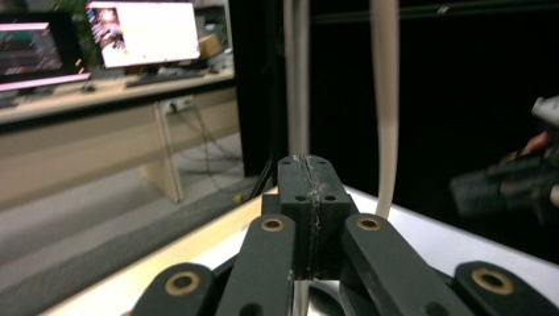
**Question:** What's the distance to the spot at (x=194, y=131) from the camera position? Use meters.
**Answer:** Around 1.793 m.

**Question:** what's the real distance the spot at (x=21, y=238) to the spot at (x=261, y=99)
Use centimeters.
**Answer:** Around 150.9 cm.

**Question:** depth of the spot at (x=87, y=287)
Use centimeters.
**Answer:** Around 123.7 cm.

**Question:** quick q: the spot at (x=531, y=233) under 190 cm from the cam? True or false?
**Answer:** True.

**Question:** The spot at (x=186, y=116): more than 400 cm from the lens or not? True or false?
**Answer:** False.

